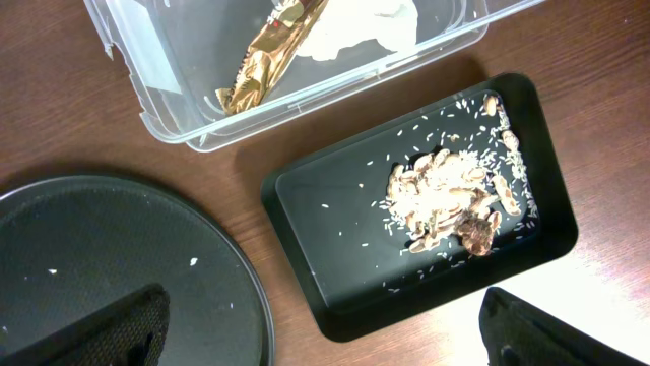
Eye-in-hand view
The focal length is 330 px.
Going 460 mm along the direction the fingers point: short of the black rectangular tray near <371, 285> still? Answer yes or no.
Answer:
No
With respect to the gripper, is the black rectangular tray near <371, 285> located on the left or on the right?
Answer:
Right
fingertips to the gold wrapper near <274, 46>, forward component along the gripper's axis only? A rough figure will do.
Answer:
Around 23 cm
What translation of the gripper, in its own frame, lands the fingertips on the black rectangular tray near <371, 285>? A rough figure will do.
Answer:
Right: 5 cm, down: 18 cm, forward: 21 cm
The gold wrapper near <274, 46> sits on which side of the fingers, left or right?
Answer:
Left
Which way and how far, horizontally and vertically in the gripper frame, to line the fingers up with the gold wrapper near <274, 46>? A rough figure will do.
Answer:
Left: 4 cm, up: 6 cm
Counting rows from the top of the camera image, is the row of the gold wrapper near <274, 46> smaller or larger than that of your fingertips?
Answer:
Smaller
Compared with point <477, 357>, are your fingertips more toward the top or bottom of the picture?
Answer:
Top
